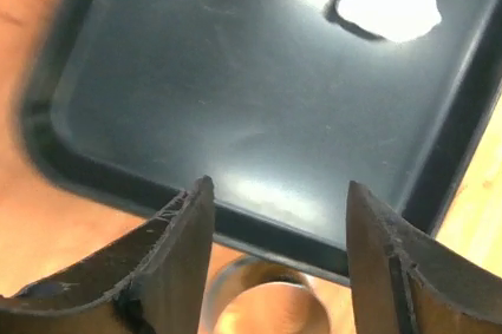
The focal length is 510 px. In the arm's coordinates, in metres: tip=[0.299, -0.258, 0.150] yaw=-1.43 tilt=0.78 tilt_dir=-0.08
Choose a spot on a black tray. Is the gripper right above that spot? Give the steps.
Black tray: at (202, 77)
Going straight down, the gripper lands at: (225, 126)
Offset right in the image ≈ -0.012 m
Offset up in the image ≈ 0.027 m
Image right, in the arm's axes = (cos(yaw), sin(yaw)) = (cos(-1.43), sin(-1.43)) = (0.140, -0.990)
Image up, in the arm's axes = (-sin(yaw), cos(yaw)) = (0.990, 0.140)
Move = offset right * image right + offset up * image up = -0.012 * (0.140, -0.990) + 0.027 * (0.990, 0.140) = (0.025, 0.016) m
Target = tip + move = (0.299, -0.258) + (0.025, 0.016) = (0.324, -0.242) m
Distance to move = sqrt(0.025^2 + 0.016^2) = 0.030 m
Lined up (within 0.02 m)? 0.030 >= 0.02, so no
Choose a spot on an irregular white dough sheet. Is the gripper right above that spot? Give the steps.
Irregular white dough sheet: at (386, 2)
Going straight down, the gripper lands at: (225, 126)
Offset right in the image ≈ 0.088 m
Offset up in the image ≈ 0.069 m
Image right, in the arm's axes = (cos(yaw), sin(yaw)) = (cos(-1.43), sin(-1.43)) = (0.140, -0.990)
Image up, in the arm's axes = (-sin(yaw), cos(yaw)) = (0.990, 0.140)
Move = offset right * image right + offset up * image up = 0.088 * (0.140, -0.990) + 0.069 * (0.990, 0.140) = (0.081, -0.077) m
Target = tip + move = (0.299, -0.258) + (0.081, -0.077) = (0.380, -0.335) m
Distance to move = sqrt(0.081^2 + (-0.077)^2) = 0.112 m
Lined up (within 0.02 m)? 0.112 >= 0.02, so no
